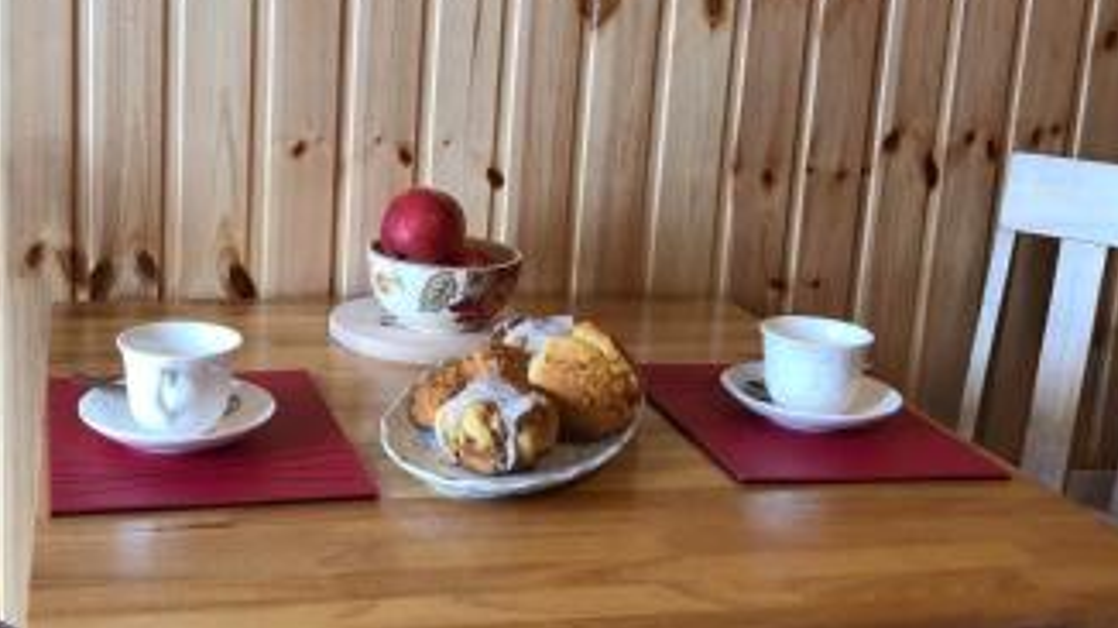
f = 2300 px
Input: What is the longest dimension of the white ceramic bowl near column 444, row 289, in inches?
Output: 5.2 in.
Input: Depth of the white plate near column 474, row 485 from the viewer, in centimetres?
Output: 178.7 cm.
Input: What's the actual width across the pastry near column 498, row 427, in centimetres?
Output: 9.4 cm.
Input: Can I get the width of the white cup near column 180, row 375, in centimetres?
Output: 9.3 cm.
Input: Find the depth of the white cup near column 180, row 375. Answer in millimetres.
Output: 1807 mm.
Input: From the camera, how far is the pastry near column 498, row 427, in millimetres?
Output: 1790 mm.
